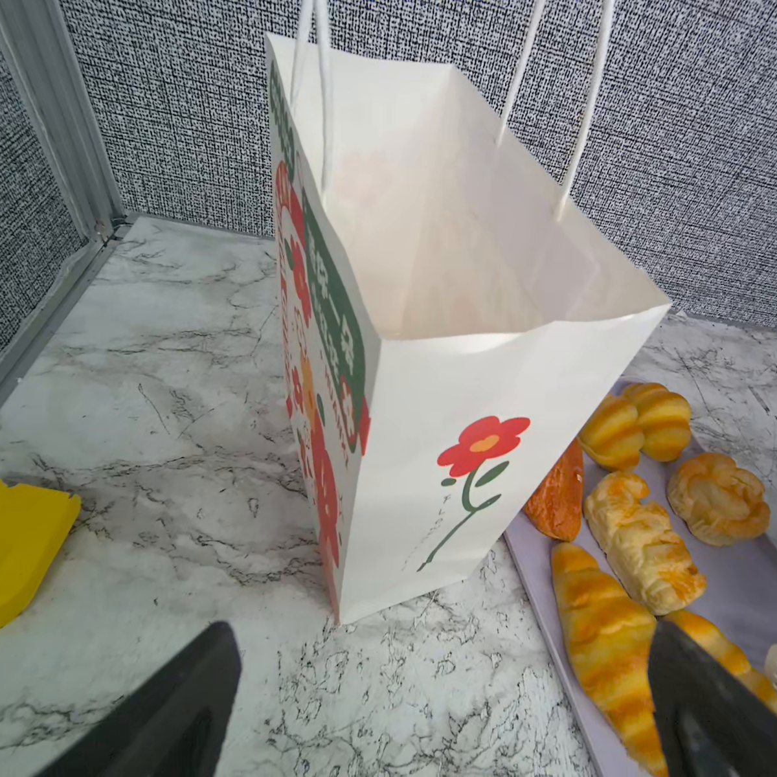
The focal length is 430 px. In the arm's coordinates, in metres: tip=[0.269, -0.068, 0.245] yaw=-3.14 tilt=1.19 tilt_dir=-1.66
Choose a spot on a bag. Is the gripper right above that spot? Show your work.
Bag: at (465, 373)
Where the gripper would land: (348, 747)
Error right in the image ≈ 0.007 m
Error up in the image ≈ 0.069 m
Image right, in the arm's axes = (cos(yaw), sin(yaw)) = (cos(-3.14), sin(-3.14)) = (-1.000, -0.002)
Image up, in the arm's axes = (-sin(yaw), cos(yaw)) = (0.002, -1.000)
Move = error right · image right + error up · image up = 0.007 · (-1.000, -0.002) + 0.069 · (0.002, -1.000) = (-0.007, -0.069) m
Target = tip + move = (0.269, -0.068) + (-0.007, -0.069) = (0.262, -0.137) m
Distance to move = √((-0.007)² + (-0.069)²) = 0.069 m
Lined up (within 0.02 m)? 0.069 ≥ 0.02, so no
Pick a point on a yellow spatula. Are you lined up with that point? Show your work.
Yellow spatula: at (8, 527)
Where the gripper would land: (348, 747)
Error right in the image ≈ -0.237 m
Error up in the image ≈ 0.105 m
Image right, in the arm's axes = (cos(yaw), sin(yaw)) = (cos(-3.14), sin(-3.14)) = (-1.000, -0.002)
Image up, in the arm's axes = (-sin(yaw), cos(yaw)) = (0.002, -1.000)
Move = error right · image right + error up · image up = -0.237 · (-1.000, -0.002) + 0.105 · (0.002, -1.000) = (0.237, -0.105) m
Target = tip + move = (0.269, -0.068) + (0.237, -0.105) = (0.506, -0.173) m
Distance to move = √(0.237² + (-0.105)²) = 0.259 m
Lined up (within 0.02 m)? 0.259 ≥ 0.02, so no
